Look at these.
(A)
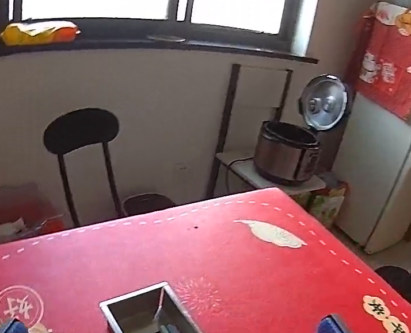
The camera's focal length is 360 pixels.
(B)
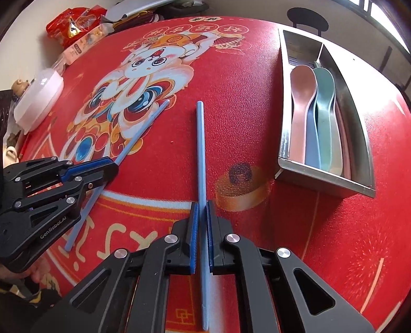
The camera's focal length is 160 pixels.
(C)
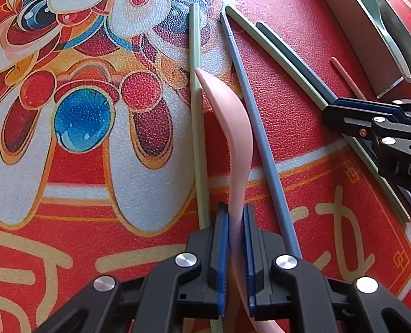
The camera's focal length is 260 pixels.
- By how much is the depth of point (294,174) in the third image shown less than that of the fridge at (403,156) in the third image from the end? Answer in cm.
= 150
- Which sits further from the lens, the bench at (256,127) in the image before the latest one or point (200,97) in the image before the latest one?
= point (200,97) in the image before the latest one
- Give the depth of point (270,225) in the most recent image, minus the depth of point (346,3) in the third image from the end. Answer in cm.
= -157
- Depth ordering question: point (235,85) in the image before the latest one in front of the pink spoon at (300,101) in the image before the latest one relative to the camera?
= No
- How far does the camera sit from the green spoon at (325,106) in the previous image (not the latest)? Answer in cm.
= 13
